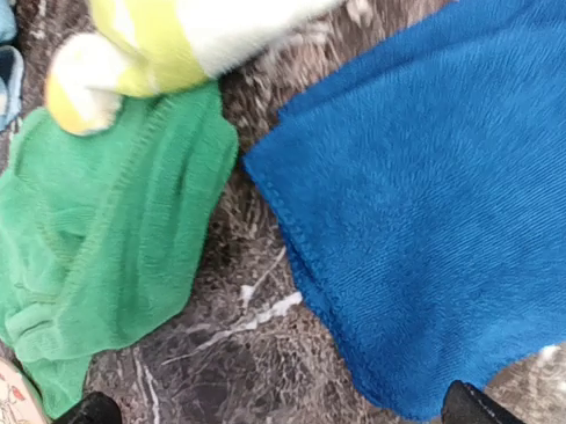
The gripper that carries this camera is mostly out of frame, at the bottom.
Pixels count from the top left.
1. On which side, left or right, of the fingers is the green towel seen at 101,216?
left
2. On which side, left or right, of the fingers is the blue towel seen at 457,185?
right
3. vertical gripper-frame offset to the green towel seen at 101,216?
up by 12 mm
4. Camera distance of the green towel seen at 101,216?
173 mm
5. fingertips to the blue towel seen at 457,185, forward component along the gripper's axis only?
64 mm
